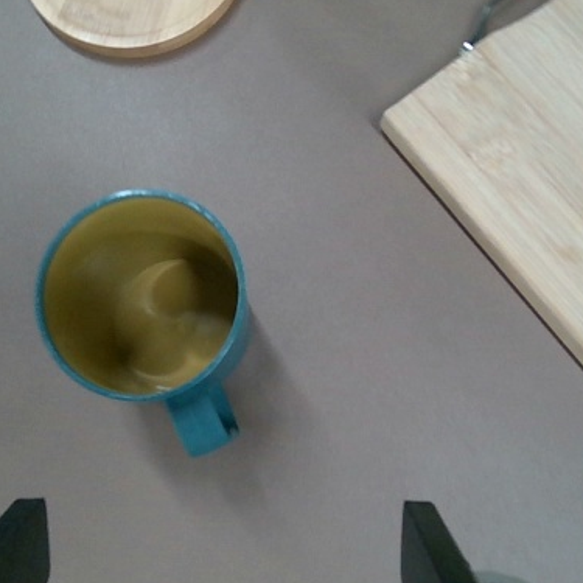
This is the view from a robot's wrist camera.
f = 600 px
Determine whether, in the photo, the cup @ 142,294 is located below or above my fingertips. above
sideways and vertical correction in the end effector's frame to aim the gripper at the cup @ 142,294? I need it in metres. 0.056 metres to the left; 0.055 metres up
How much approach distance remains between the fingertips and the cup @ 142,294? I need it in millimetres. 170 millimetres
